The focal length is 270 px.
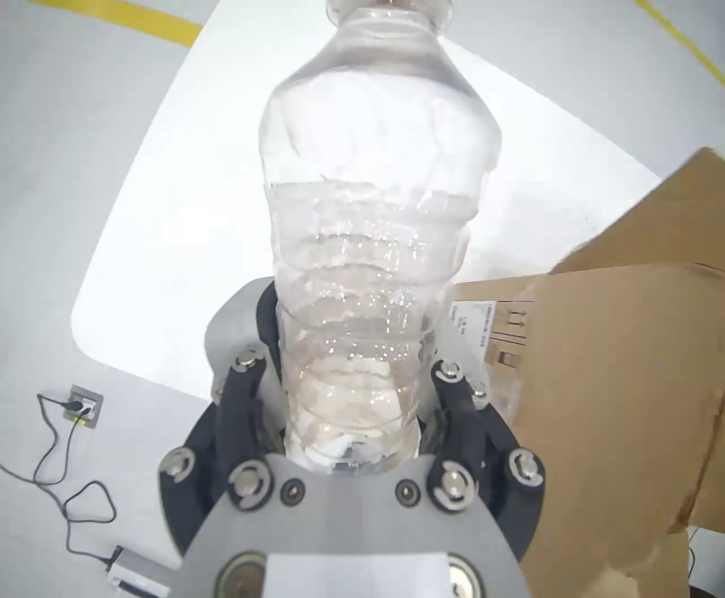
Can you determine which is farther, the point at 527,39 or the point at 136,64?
the point at 527,39

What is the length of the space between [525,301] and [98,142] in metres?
1.29

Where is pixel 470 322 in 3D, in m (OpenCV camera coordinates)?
(0.138, 0.024, 0.315)

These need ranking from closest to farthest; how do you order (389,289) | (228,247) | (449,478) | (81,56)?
(449,478)
(389,289)
(228,247)
(81,56)

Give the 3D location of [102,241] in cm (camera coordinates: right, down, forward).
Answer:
(-30.6, -7.4, 31.4)

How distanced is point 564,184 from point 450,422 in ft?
1.63

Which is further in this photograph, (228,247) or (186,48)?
(186,48)

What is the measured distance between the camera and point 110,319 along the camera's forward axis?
12.54 inches

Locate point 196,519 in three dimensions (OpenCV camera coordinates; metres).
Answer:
(-0.037, 0.051, 0.060)

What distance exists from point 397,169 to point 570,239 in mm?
472

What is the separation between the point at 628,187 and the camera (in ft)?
1.39

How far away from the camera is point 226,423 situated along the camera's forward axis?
0.242 feet

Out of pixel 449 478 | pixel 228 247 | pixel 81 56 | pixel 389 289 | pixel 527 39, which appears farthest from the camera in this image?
pixel 527 39

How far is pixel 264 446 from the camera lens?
0.07m

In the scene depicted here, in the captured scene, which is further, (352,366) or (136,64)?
(136,64)

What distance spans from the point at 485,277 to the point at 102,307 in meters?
0.51

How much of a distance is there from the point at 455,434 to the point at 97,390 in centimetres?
119.3

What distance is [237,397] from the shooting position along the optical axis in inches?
3.14

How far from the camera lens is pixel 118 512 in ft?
2.76

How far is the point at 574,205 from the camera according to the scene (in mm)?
408

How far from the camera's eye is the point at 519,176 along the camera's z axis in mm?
394

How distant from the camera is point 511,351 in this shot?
0.23 metres

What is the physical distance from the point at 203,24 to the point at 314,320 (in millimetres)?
1388
